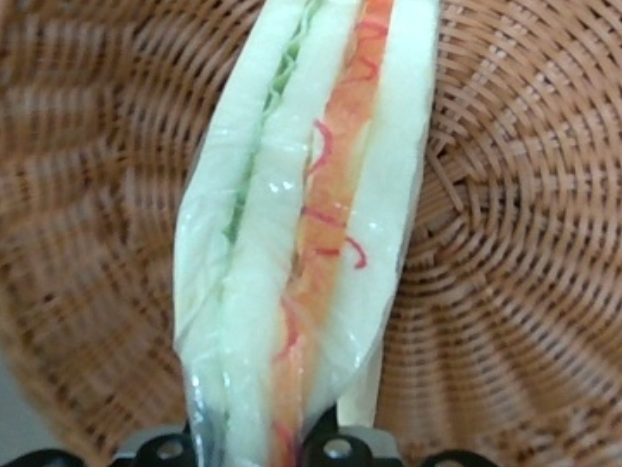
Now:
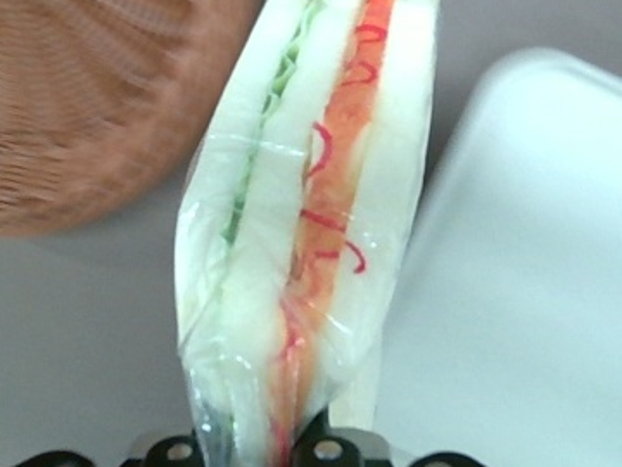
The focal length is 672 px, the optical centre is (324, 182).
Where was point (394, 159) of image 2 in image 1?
moved
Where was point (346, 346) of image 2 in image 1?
moved
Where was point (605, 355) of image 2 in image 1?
out of view
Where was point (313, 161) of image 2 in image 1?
moved
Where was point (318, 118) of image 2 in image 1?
moved
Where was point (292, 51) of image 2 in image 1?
moved
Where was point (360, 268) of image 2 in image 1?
moved
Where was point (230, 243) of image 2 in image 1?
moved
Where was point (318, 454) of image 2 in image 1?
on the gripper
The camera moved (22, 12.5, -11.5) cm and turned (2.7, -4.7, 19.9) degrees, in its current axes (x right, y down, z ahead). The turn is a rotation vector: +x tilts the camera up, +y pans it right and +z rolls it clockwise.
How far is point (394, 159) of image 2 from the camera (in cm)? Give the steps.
Match in image 1: it moved, so can't triangulate
Estimated depth ≈ 15.0 cm
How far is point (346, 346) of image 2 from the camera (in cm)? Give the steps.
Match in image 1: it moved, so can't triangulate
Estimated depth ≈ 13.1 cm
